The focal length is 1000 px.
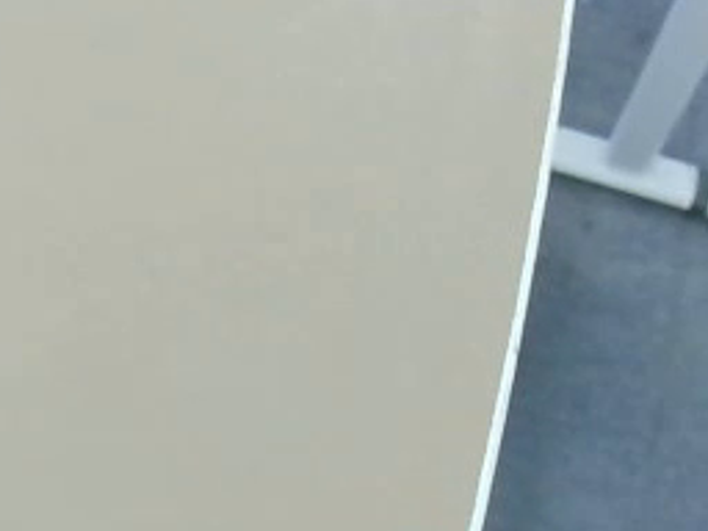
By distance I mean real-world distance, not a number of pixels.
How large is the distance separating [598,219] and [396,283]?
1.017 metres

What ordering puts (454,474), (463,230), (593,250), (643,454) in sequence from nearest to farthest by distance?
(454,474)
(463,230)
(643,454)
(593,250)

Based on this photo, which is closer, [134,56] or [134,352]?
[134,352]

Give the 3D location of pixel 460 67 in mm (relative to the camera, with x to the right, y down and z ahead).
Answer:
(31, -57, 286)

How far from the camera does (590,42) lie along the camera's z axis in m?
1.343

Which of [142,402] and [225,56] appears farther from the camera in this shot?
[225,56]

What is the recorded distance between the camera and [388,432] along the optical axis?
0.246 metres

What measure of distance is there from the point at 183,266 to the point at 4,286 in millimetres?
50

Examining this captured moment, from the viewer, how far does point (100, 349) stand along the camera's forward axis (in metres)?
0.254

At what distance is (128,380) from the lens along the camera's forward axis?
251 millimetres

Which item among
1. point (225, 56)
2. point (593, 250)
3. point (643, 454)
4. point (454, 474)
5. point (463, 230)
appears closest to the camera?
point (454, 474)

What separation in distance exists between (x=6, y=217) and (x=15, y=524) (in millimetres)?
86

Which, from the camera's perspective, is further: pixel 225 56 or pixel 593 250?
pixel 593 250

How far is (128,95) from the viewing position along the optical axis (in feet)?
0.926

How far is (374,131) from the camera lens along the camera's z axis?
278 millimetres

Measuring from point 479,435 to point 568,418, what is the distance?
36.54 inches

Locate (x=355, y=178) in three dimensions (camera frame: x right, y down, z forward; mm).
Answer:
(1, -24, 272)

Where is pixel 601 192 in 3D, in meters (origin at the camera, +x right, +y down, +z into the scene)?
(0.314, -0.096, 1.247)

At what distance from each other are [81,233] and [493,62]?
0.415ft

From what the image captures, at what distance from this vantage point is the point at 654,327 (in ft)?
3.874

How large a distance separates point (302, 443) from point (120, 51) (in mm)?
129

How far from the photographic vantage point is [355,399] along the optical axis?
0.818 feet

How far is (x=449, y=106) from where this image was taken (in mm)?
281
